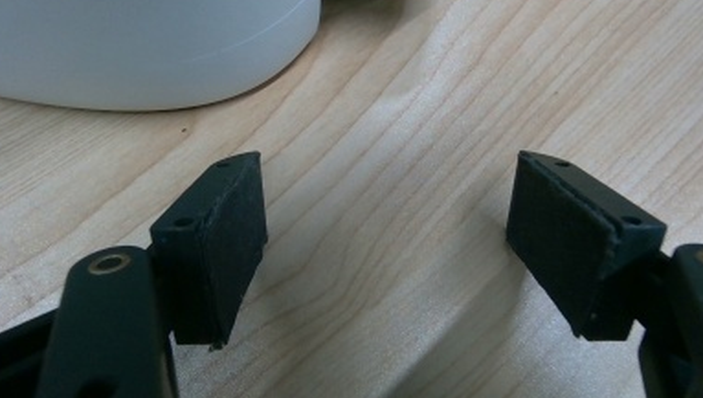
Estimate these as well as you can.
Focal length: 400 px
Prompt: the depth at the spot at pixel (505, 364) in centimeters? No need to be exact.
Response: Depth: 9 cm.

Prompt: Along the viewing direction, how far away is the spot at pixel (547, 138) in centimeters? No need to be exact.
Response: That's 12 cm.

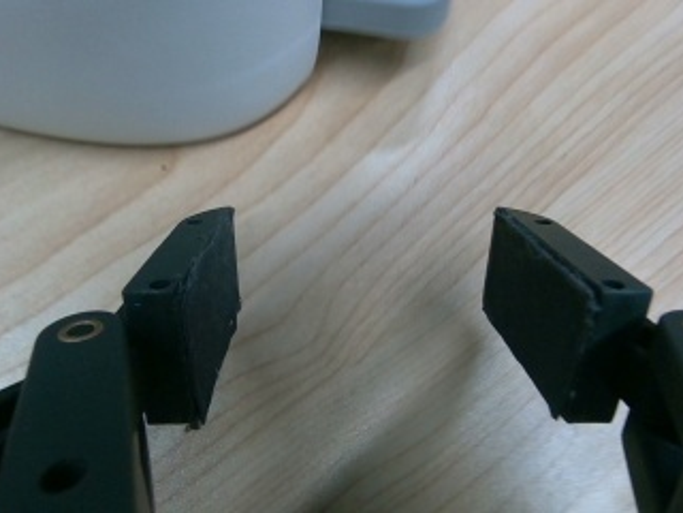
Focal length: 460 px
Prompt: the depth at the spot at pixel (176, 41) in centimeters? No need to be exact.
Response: Depth: 10 cm.

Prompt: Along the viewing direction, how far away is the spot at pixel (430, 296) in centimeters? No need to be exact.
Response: That's 12 cm.

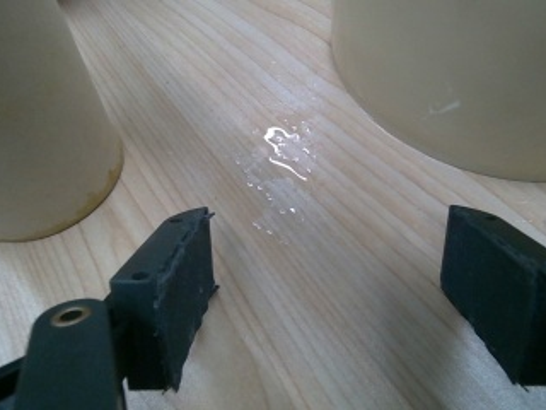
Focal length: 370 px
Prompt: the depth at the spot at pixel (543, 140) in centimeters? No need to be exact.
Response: Depth: 10 cm.

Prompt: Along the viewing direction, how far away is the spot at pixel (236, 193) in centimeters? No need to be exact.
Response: That's 12 cm.

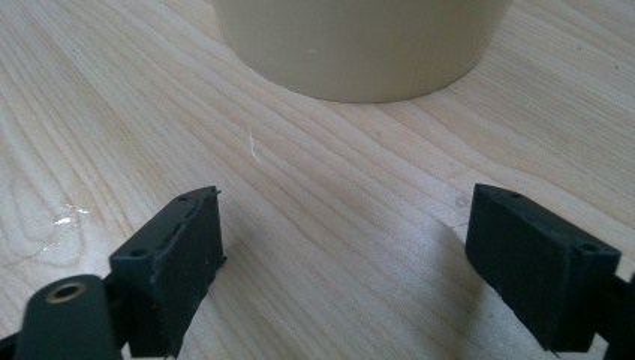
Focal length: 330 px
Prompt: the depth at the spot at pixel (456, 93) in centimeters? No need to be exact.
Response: Depth: 13 cm.

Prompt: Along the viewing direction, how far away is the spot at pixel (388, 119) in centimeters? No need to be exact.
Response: That's 13 cm.

